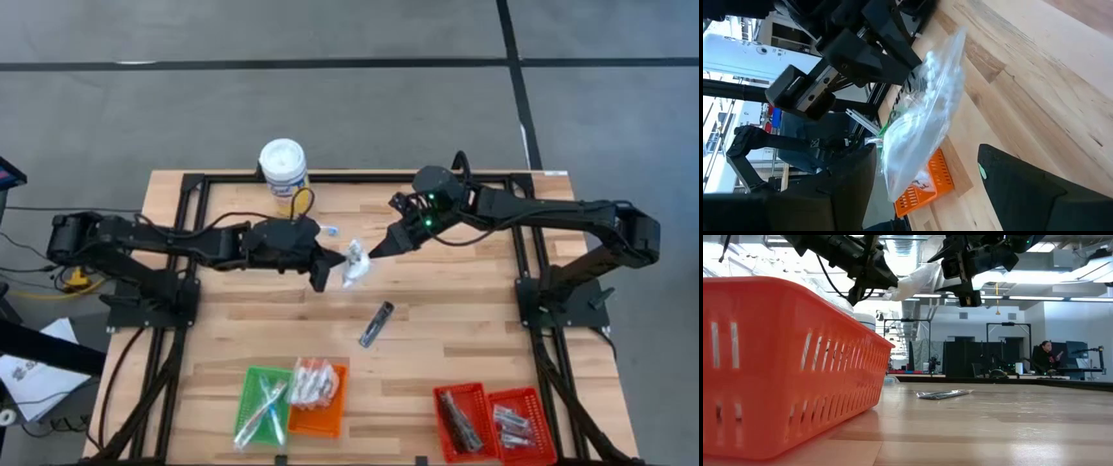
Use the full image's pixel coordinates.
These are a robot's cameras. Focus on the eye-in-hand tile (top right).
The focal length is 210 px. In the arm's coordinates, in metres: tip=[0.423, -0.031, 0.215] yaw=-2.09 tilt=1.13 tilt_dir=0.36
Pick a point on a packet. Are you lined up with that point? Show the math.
Packet: pixel (926, 109)
Where the gripper would land if lowered vertically: (928, 151)
Gap right in the image ≈ 0.010 m
Gap up in the image ≈ 0.018 m
Image right, in the arm's axes = (cos(yaw), sin(yaw)) = (cos(-2.09), sin(-2.09)) = (-0.496, -0.868)
Image up, in the arm's axes = (-sin(yaw), cos(yaw)) = (0.868, -0.496)
Move = gap right × image right + gap up × image up = 0.010 × (-0.496, -0.868) + 0.018 × (0.868, -0.496) = (0.011, -0.018) m
Target = tip + move = (0.423, -0.031) + (0.011, -0.018) = (0.434, -0.049) m
Length of the move = √(0.011² + (-0.018)²) = 0.021 m
Lined up (within 0.02 m)? 0.021 ≥ 0.02, so no
